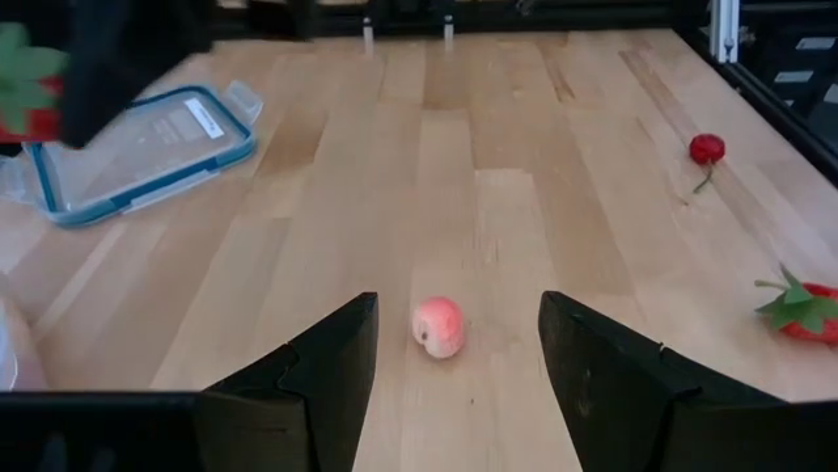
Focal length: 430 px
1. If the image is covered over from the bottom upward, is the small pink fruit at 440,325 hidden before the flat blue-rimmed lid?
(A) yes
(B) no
(A)
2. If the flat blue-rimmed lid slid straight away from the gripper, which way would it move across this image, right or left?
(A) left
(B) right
(A)
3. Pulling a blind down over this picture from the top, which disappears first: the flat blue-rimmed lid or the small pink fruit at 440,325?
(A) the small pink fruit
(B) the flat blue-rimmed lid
(B)
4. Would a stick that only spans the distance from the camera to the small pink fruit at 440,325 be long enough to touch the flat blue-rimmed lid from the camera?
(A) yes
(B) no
(B)
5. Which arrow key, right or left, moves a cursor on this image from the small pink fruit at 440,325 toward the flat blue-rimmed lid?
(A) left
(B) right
(A)
